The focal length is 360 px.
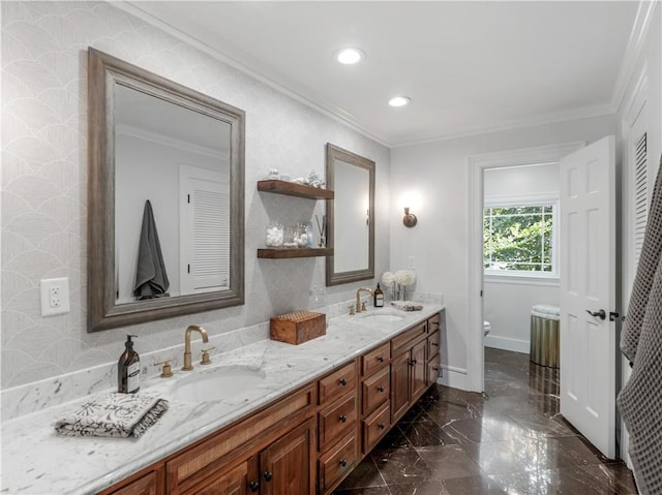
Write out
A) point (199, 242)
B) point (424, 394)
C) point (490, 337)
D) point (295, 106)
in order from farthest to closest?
point (490, 337) > point (424, 394) > point (295, 106) > point (199, 242)

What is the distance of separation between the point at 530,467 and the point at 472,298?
144 cm

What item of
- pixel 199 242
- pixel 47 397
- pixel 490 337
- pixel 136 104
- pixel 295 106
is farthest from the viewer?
pixel 490 337

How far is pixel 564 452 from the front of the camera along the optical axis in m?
2.41

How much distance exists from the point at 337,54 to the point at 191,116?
882mm

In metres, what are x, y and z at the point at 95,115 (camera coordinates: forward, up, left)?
(1.42, 0.53, 0.94)

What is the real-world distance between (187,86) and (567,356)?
10.6 feet

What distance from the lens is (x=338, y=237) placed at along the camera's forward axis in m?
2.98

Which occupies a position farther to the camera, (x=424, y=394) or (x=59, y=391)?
(x=424, y=394)

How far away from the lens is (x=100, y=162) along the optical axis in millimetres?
1438

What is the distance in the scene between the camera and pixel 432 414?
293 centimetres

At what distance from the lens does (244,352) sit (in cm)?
196

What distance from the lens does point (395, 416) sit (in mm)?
2562

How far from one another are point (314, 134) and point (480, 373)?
8.61 feet

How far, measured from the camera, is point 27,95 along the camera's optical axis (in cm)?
125

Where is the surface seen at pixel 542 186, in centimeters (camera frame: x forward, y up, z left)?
(459, 79, -272)

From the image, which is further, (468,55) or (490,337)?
(490,337)

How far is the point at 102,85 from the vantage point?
4.73ft

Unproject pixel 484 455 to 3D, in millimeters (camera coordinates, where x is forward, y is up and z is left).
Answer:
(2377, -1386, -1024)

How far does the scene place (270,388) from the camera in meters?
1.50

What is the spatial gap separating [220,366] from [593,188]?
2704 mm

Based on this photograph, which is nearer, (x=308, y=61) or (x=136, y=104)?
(x=136, y=104)

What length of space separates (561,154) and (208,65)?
2806 millimetres
